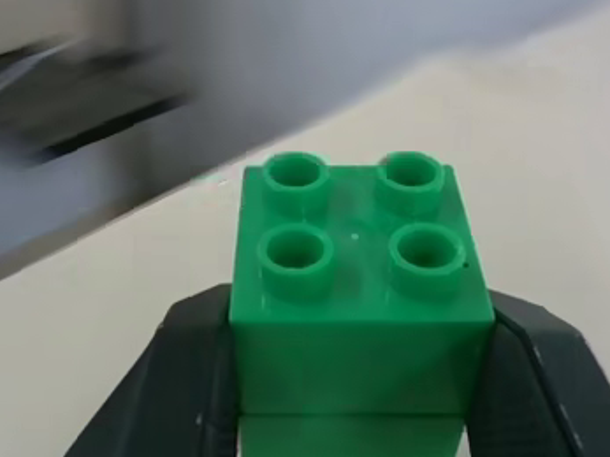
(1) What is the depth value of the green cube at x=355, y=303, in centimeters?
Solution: 8.2 centimetres.
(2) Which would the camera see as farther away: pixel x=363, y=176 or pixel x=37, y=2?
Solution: Pixel x=37, y=2.
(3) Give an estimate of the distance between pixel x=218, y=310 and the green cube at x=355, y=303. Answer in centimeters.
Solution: 1.6 centimetres.
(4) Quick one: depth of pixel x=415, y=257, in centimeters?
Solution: 8.8 centimetres.
